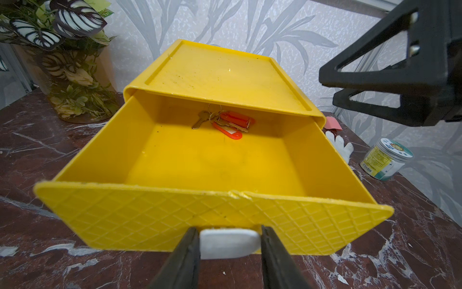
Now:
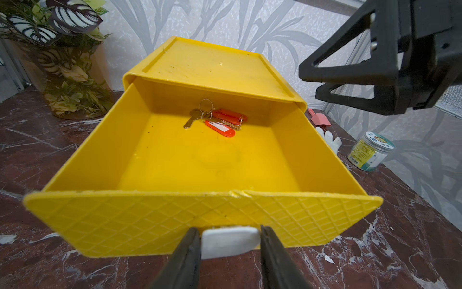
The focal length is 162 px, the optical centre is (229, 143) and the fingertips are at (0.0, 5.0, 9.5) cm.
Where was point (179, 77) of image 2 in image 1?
[184, 89]
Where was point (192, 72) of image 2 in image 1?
[199, 81]
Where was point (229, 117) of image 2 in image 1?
[237, 120]
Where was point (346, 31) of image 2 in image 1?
[378, 33]
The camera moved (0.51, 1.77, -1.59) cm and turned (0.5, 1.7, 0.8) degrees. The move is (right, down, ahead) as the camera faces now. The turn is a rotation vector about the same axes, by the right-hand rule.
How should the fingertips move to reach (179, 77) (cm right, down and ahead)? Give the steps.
Same point in image 1: (184, 89)
Lens distortion: small, but non-square pixels can throw off triangulation
Estimated depth ≈ 17.1 cm
Right of the camera ≈ -5.4 cm
Down from the camera ≈ -6.5 cm
Offset = (right, down, depth) - fingertips = (-5.4, -6.5, 17.1) - (0.0, 5.0, 9.5) = (-5.4, -11.5, 7.6) cm
Between the fingers? no
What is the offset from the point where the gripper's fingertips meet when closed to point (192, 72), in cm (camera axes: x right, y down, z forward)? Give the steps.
Same point in image 1: (199, 81)
Lens distortion: small, but non-square pixels can throw off triangulation
Estimated depth ≈ 19.2 cm
Right of the camera ≈ -4.4 cm
Down from the camera ≈ -7.9 cm
Offset = (right, down, depth) - fingertips = (-4.4, -7.9, 19.2) - (0.0, 5.0, 9.5) = (-4.4, -12.9, 9.7) cm
Between the fingers? no
